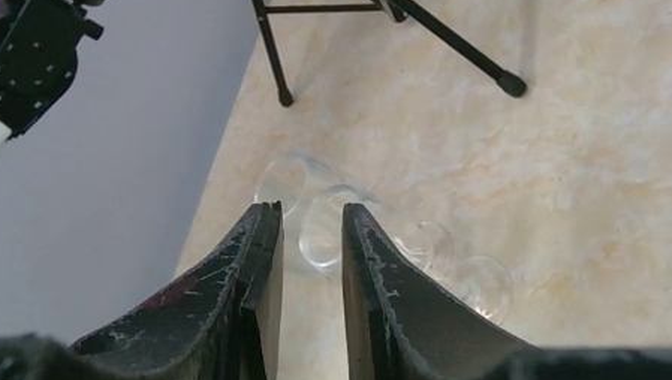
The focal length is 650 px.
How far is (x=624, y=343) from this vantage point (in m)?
0.46

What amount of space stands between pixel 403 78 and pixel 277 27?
30.3 cm

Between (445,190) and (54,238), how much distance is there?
0.52 metres

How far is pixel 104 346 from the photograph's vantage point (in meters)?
0.07

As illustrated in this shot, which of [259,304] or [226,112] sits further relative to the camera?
[226,112]

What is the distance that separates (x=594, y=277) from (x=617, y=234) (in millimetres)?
36

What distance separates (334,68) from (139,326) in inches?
29.60

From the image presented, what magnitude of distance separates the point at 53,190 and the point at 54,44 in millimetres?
509

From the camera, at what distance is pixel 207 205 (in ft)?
2.94

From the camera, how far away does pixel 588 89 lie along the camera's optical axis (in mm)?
547

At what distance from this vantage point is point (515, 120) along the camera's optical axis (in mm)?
589

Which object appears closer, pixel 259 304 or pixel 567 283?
pixel 259 304

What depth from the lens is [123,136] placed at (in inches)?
35.24

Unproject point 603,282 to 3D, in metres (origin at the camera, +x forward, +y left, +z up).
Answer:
(0.481, -0.195, -0.066)

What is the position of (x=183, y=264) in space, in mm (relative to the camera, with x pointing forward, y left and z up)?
(879, 206, -98)

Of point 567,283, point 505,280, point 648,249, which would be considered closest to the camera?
point 648,249

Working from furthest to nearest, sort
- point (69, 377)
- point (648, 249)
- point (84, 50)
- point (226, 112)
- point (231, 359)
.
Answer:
point (226, 112) → point (84, 50) → point (648, 249) → point (231, 359) → point (69, 377)

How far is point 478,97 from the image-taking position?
629 mm

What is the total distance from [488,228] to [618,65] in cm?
17.5

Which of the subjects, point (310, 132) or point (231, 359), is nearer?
point (231, 359)

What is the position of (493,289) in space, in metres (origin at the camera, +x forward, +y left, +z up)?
(0.543, -0.128, -0.080)

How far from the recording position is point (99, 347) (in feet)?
0.24

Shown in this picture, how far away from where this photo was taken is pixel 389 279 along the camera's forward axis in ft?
0.33
